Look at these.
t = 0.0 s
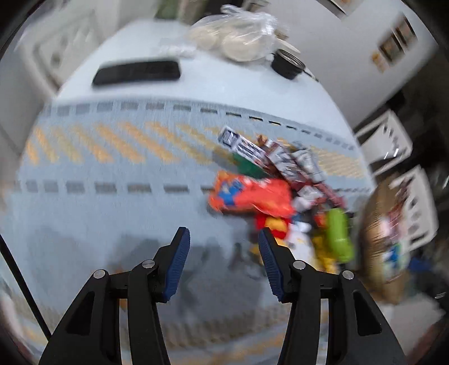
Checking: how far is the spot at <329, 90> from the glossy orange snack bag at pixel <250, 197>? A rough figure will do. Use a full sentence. The 3D distance between the spot at <329, 90> and the glossy orange snack bag at pixel <250, 197> comes to 1.22 m.
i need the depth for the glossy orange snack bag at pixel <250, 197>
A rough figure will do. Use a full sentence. The glossy orange snack bag at pixel <250, 197> is at a depth of 0.16 m.
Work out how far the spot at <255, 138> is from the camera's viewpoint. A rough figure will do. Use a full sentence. The spot at <255, 138> sits 0.25 m from the camera.
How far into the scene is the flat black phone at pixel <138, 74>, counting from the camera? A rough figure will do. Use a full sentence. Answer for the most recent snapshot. The depth at the flat black phone at pixel <138, 74> is 0.22 m.
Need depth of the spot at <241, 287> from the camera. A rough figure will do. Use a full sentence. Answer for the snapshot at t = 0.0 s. The spot at <241, 287> has a depth from the camera of 0.16 m.
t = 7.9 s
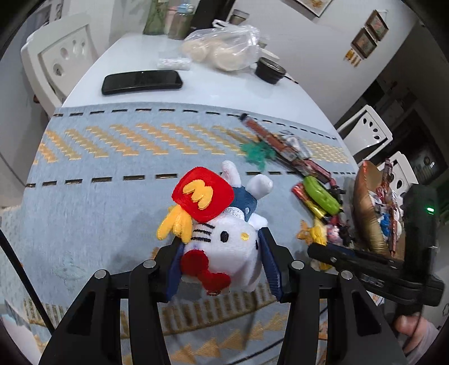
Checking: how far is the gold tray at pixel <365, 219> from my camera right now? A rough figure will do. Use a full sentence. The distance from the camera to the gold tray at pixel <365, 219> is 0.23 m.
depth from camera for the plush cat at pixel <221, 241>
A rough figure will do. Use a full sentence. The estimated depth of the plush cat at pixel <221, 241> from the camera is 0.10 m.
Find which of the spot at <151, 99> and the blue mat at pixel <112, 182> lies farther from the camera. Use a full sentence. In terms of distance to the camera, between the spot at <151, 99> and the blue mat at pixel <112, 182> the larger belongs to the spot at <151, 99>.
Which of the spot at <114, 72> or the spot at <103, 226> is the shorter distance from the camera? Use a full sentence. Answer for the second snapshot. The spot at <114, 72> and the spot at <103, 226> differ in depth, and the closer of them is the spot at <103, 226>.
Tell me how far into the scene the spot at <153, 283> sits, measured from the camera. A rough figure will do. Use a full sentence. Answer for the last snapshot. In camera coordinates, the spot at <153, 283> has a depth of 0.07 m.
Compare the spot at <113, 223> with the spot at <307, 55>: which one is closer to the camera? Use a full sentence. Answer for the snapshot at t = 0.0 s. Of the spot at <113, 223> and the spot at <307, 55>, the lower depth value goes to the spot at <113, 223>.
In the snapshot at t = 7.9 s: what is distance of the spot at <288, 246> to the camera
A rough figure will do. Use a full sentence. Seen from the camera, the spot at <288, 246> lies at a depth of 0.20 m.
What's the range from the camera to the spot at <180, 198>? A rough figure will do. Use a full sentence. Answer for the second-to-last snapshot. The camera is separated from the spot at <180, 198> by 0.18 m.
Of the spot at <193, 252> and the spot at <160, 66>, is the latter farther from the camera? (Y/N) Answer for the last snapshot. Y
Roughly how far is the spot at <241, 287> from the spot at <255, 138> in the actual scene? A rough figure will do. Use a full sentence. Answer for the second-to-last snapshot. Measured in 3D, the distance from the spot at <241, 287> to the spot at <255, 138> is 0.20 m.
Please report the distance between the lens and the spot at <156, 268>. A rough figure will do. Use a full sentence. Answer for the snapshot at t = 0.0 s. The camera sees the spot at <156, 268> at a depth of 0.07 m.
